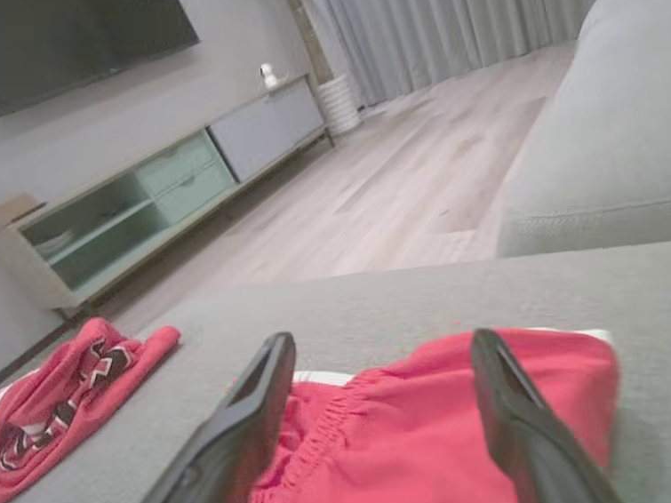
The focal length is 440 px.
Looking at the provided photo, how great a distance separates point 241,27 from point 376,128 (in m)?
1.061

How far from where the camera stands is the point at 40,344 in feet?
6.467

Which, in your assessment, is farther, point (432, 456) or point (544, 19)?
point (544, 19)

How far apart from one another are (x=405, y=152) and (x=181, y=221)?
1.134 metres

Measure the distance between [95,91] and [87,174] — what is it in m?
0.418

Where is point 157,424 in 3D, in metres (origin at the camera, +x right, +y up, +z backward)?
(-0.134, -0.130, -0.328)

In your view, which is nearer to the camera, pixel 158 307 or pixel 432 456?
pixel 432 456

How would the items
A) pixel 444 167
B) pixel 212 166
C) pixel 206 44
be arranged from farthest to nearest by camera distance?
pixel 206 44, pixel 212 166, pixel 444 167

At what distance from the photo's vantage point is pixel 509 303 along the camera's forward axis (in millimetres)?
270

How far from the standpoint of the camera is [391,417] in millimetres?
153

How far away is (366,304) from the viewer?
353 mm

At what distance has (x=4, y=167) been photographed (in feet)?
6.490

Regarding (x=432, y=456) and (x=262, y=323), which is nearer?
(x=432, y=456)

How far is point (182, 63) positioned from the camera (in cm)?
271.1

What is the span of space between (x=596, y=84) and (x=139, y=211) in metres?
1.996

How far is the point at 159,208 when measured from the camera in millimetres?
2129

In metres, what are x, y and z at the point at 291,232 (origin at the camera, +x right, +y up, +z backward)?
(-0.181, 0.076, -1.912)

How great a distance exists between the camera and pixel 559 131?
0.572 meters

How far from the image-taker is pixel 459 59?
346.8 centimetres

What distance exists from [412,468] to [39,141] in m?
2.424

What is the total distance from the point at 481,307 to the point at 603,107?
42.5 cm

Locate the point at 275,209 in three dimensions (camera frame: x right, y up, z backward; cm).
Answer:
(-29.9, 20.9, -233.5)

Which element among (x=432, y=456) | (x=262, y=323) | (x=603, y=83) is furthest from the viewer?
(x=603, y=83)
